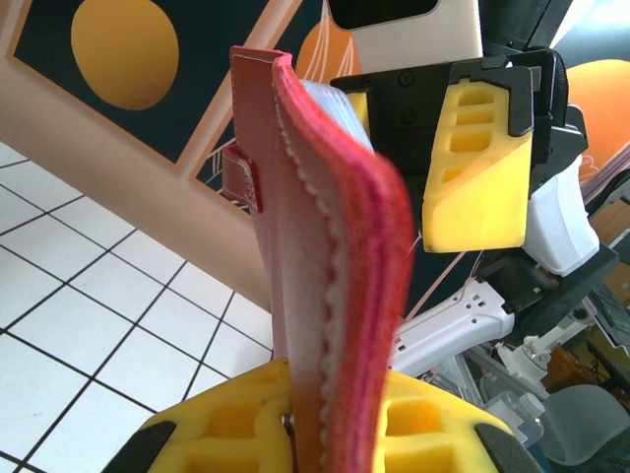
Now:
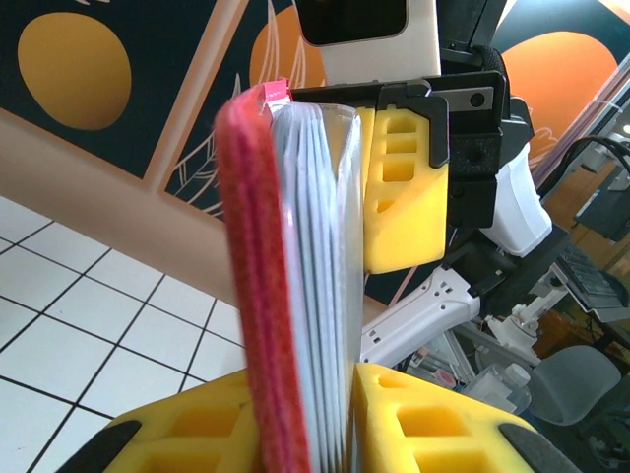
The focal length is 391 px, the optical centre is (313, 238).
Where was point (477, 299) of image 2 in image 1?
[512, 315]
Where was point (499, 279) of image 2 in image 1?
[537, 297]
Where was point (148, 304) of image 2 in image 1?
[168, 288]
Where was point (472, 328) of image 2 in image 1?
[482, 354]
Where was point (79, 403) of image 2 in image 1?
[95, 377]
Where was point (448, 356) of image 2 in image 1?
[457, 378]
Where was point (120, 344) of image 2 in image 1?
[139, 324]
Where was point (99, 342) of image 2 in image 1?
[119, 319]
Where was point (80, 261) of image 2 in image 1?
[106, 237]
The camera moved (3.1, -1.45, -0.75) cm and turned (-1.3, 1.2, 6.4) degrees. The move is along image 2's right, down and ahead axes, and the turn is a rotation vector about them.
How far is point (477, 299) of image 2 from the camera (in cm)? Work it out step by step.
In image 1: (512, 315)
Lens distortion: small
Corrected for the turn = (512, 315) rotated by (1.3, -1.2, -6.4) degrees = (508, 283)
Shift in x = 508 − 477 = 31 px
Pixels from centre = 508 − 313 = 195 px
Depth = (focal length × move right − pixels from centre × move ahead) / shift = (391 × 3.1 − 195 × (-0.75)) / 31 = (1212.1 − (-146.25)) / 31 = 1358.35 / 31 = 43.8 cm
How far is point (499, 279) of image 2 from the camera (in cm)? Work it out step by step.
In image 1: (537, 297)
Lens distortion: small
Corrected for the turn = (537, 297) rotated by (1.3, -1.2, -6.4) degrees = (530, 263)
Shift in x = 530 − 499 = 31 px
Pixels from centre = 530 − 313 = 217 px
Depth = (focal length × move right − pixels from centre × move ahead) / shift = (391 × 3.1 − 217 × (-0.75)) / 31 = (1212.1 − (-162.75)) / 31 = 1374.85 / 31 = 44.3 cm
